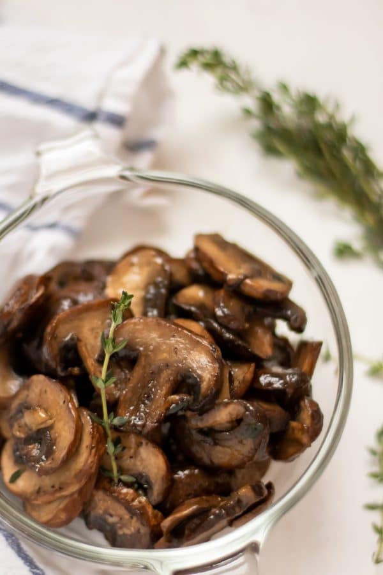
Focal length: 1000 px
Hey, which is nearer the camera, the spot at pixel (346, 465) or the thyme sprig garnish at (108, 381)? The thyme sprig garnish at (108, 381) is nearer the lens.
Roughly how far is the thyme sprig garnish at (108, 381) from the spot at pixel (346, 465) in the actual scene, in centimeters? ~11.5 centimeters
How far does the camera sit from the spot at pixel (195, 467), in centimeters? Depth: 33.1 centimeters.
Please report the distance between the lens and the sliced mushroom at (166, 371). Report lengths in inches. 12.7 inches.
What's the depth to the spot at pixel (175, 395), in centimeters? The camera is 31.7 centimeters from the spot at pixel (175, 395).
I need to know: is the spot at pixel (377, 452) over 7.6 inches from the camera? Yes.
